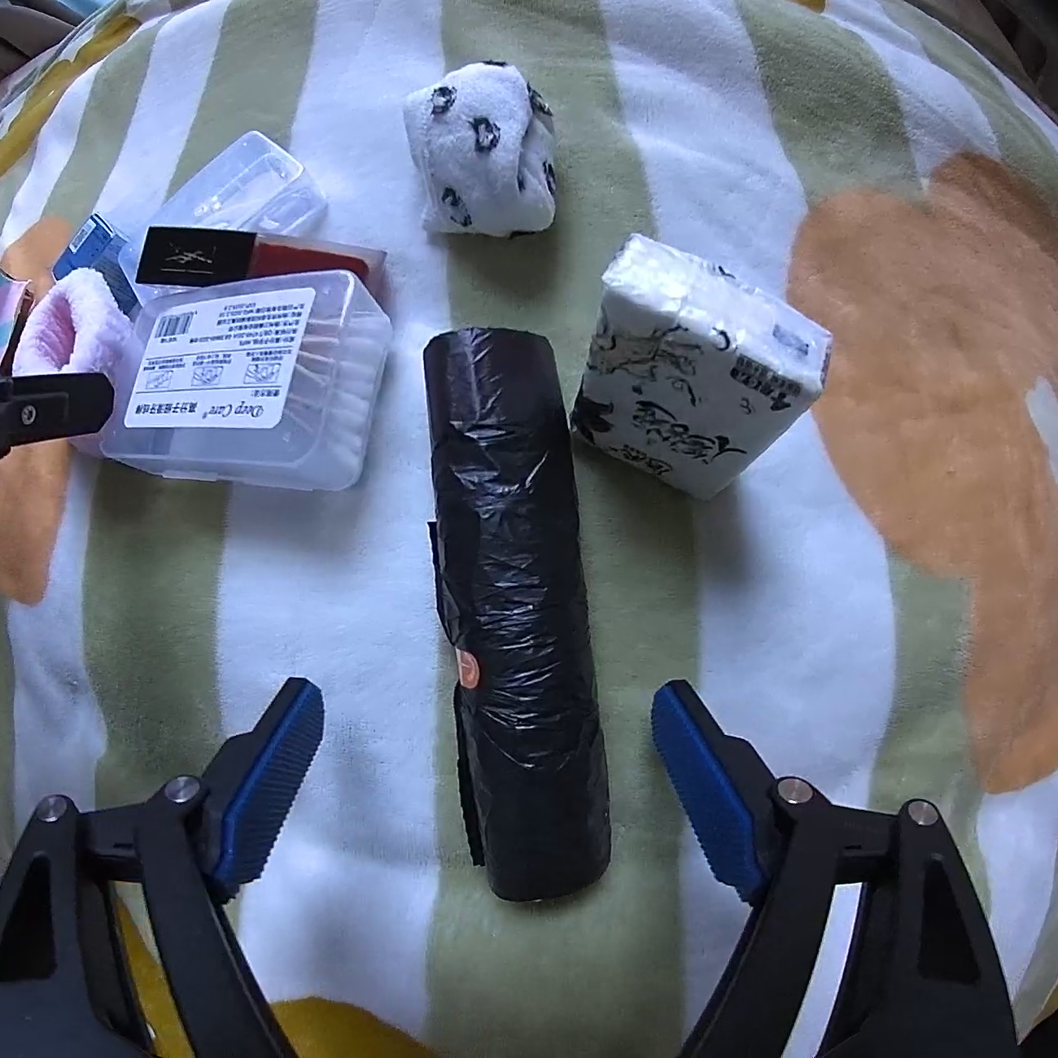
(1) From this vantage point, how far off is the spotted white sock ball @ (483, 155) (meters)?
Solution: Approximately 0.107 meters.
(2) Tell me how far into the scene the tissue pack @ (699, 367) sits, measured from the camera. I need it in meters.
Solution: I'd say 0.084 meters.
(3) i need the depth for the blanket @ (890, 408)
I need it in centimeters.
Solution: The camera is 12.0 centimeters from the blanket @ (890, 408).
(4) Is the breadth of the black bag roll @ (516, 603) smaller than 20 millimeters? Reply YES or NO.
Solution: NO
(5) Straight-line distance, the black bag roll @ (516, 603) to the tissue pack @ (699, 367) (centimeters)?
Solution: 6.5 centimeters or so.
